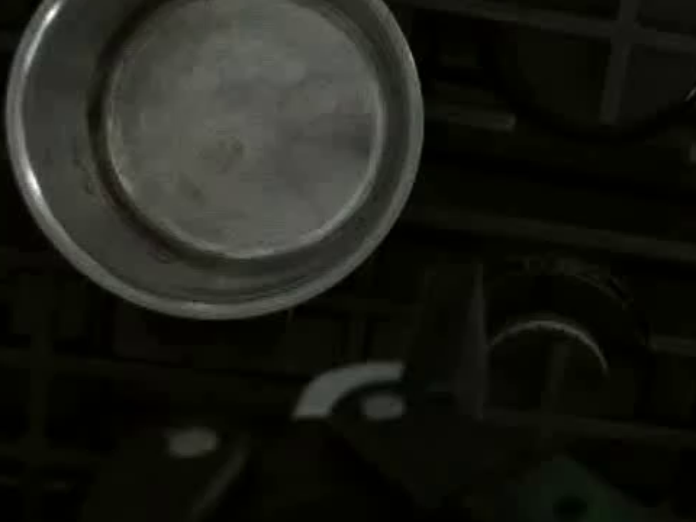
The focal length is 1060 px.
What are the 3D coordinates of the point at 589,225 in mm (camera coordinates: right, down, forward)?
(129, -18, 562)

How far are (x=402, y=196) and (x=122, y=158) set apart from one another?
5.79 inches

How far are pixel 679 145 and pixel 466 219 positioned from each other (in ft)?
0.395

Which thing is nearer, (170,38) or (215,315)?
(215,315)

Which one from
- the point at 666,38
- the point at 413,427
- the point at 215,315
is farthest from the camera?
the point at 666,38

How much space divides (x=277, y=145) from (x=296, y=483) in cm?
39.4

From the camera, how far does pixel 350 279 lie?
567 mm

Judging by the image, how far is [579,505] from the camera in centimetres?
9.2

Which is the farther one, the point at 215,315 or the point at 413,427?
the point at 215,315

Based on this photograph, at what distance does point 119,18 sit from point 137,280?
113mm

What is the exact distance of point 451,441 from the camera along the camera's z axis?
0.370 ft

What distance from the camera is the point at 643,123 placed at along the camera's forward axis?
53.2 centimetres

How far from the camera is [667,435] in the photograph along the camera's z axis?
1.899 ft

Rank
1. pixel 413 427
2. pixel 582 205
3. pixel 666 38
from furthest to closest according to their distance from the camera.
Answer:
1. pixel 582 205
2. pixel 666 38
3. pixel 413 427

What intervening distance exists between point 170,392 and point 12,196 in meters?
0.126

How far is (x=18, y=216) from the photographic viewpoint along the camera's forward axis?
0.581 metres

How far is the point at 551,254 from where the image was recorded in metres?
0.565

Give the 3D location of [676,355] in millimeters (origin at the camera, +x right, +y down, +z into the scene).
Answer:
(183, 54, 579)

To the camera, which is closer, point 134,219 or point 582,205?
point 134,219

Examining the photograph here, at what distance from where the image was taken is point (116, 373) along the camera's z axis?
571mm

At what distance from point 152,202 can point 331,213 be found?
7.9 cm

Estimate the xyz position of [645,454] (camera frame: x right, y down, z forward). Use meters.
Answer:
(0.168, 0.111, 0.595)

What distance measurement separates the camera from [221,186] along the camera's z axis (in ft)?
1.669
